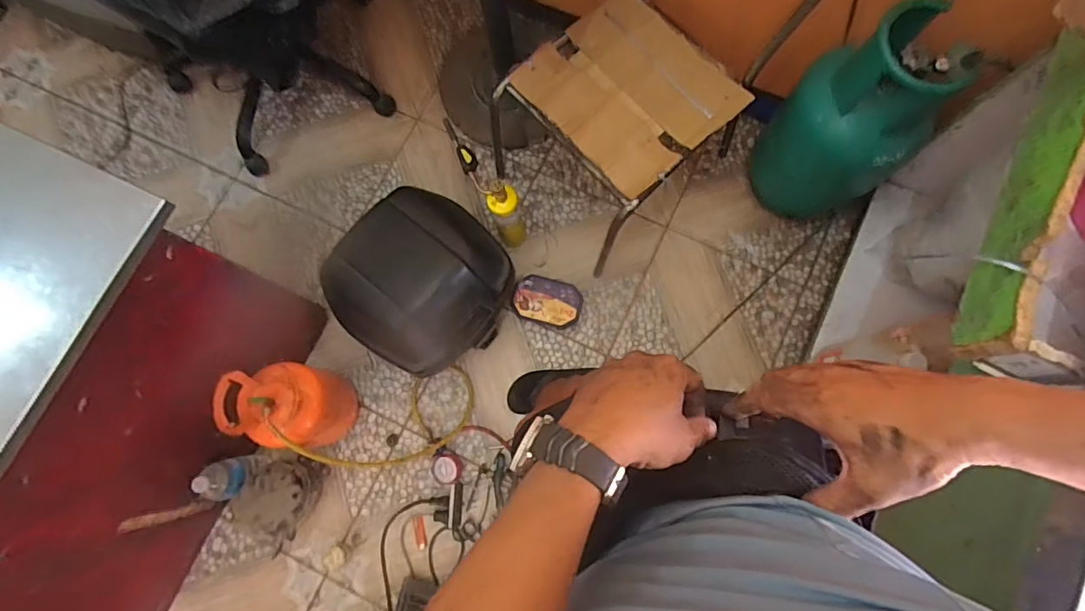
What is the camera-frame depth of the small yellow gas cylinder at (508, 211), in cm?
134.6
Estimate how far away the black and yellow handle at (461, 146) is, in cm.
123.8
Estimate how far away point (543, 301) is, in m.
1.371
